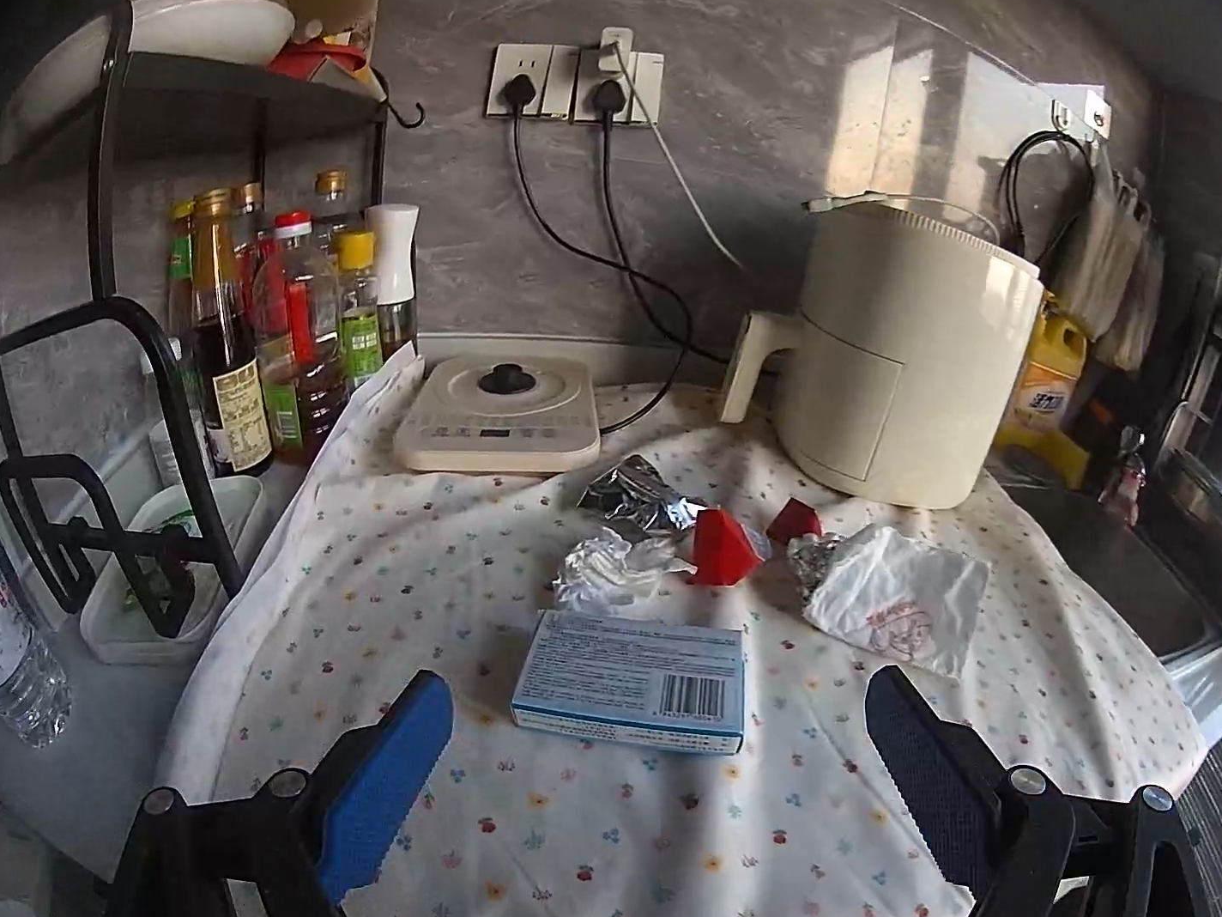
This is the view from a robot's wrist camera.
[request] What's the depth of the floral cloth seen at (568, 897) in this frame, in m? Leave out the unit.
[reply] 0.169
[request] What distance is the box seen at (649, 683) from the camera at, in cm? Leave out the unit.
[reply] 23.3
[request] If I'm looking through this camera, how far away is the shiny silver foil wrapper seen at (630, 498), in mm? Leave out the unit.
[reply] 371
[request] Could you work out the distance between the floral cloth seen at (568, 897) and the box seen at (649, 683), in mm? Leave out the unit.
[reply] 103
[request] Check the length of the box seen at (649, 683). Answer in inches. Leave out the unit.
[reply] 4.0
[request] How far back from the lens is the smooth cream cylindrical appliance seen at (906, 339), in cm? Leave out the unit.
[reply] 35.8
